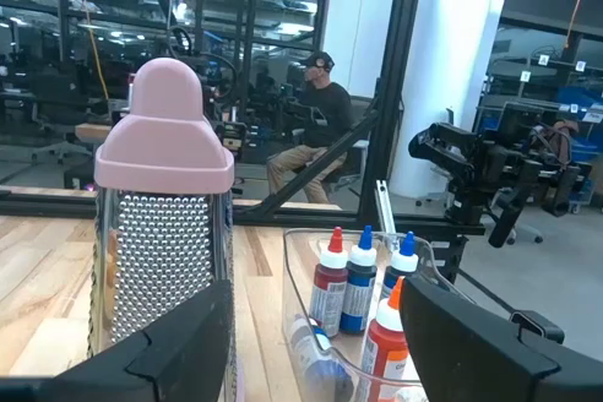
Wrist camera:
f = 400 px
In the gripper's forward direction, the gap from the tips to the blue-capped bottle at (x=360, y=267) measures 0.285m.
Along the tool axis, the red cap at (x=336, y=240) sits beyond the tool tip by 0.288m.
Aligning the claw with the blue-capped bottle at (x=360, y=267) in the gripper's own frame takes 0.069m to the right and 0.132m down.
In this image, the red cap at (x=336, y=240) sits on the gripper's right.
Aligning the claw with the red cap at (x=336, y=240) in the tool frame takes 0.042m to the right and 0.103m down.
